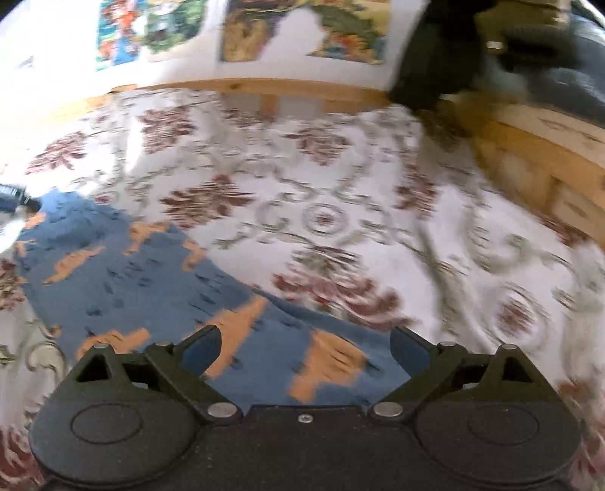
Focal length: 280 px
Q1. Say how far the wooden bed rail at (529, 159) is from the dark garment at (434, 49). Measure in meters.
A1. Around 0.293 m.

Q2. Depth-wise, which is further back, the dark garment at (434, 49) or the surface at (307, 402)?
A2. The dark garment at (434, 49).

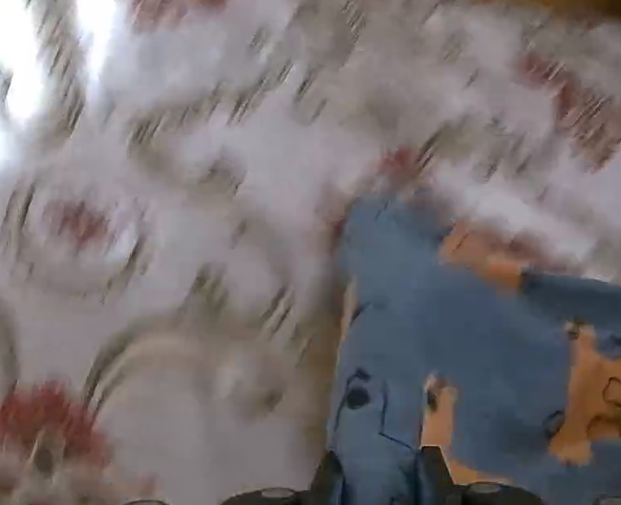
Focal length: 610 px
Q3. Say how far the surface at (8, 221) is from the floral bedspread at (64, 146). Measure in meters.
A3. Around 0.069 m.

Q4. Depth-wise, which is further back, the floral bedspread at (64, 146) or the surface at (8, 221)?
A4. The floral bedspread at (64, 146).

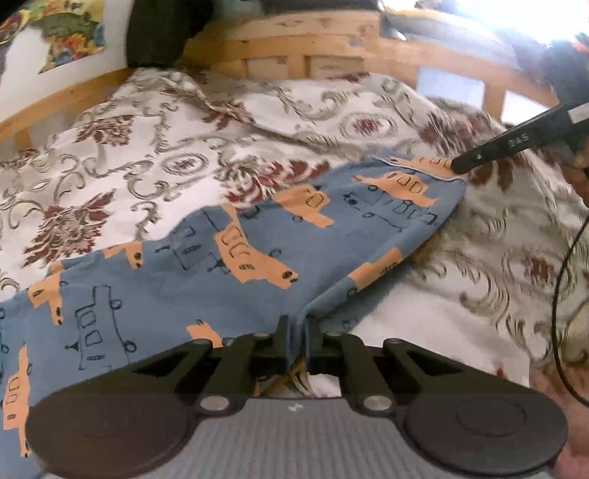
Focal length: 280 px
Q5. Say how far the wooden headboard at (293, 40) is from the bed at (144, 145). Measure in meters.
A5. Around 0.418 m.

Q6. Depth-wise, which is further back, the pants at (234, 265) or the surface at (150, 87)?
A6. The surface at (150, 87).

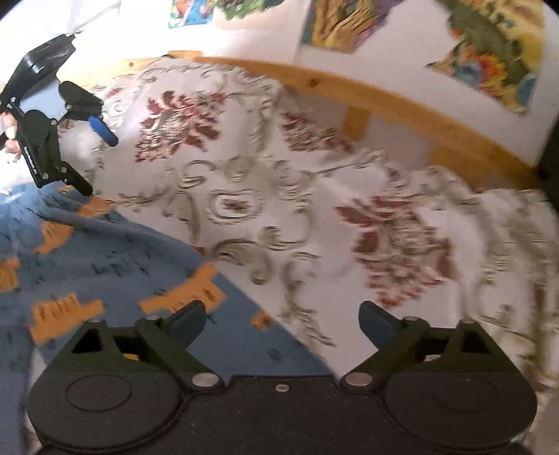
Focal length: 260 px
Q7. Say how far the pants at (115, 265) is from the surface at (499, 288). Measure in meters.
A7. Around 0.398 m.

Q8. Depth-wise, which is further back, the surface at (216, 249) or the surface at (247, 371)?
A8. The surface at (216, 249).

